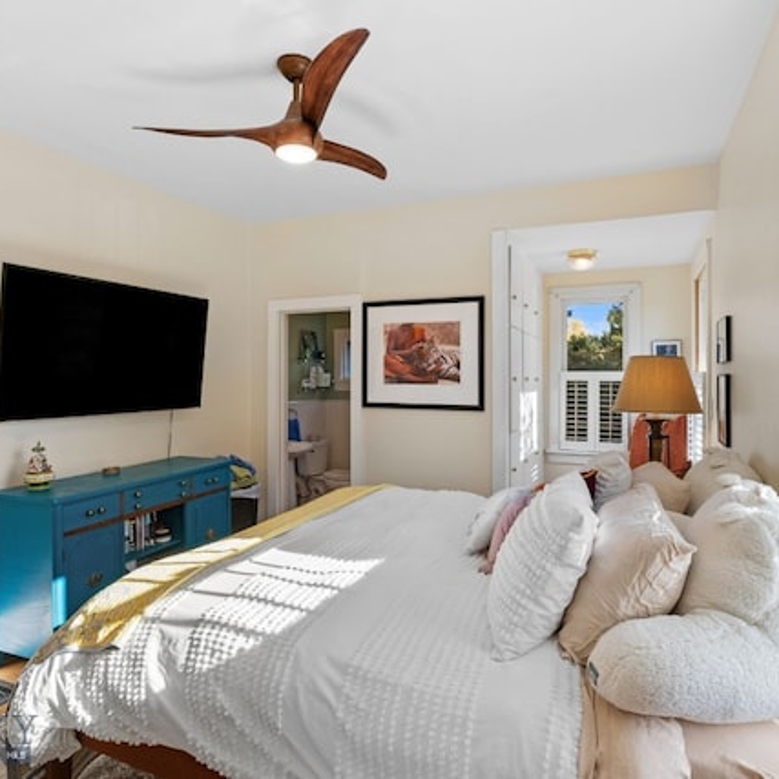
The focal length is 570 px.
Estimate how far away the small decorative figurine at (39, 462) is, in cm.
296.7
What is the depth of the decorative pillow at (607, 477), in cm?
214.2
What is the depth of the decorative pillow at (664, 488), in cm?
219.3
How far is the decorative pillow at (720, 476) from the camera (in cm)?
209.2
